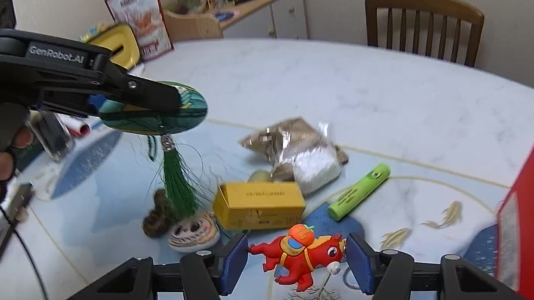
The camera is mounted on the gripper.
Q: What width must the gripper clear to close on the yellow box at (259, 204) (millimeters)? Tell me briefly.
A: Something like 43 mm.
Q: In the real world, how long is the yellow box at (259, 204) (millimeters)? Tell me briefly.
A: 85 mm.
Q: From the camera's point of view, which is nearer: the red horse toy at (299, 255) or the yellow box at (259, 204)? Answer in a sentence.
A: It looks like the red horse toy is nearer.
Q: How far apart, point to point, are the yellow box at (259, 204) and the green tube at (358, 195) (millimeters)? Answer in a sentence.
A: That's roughly 97 mm.
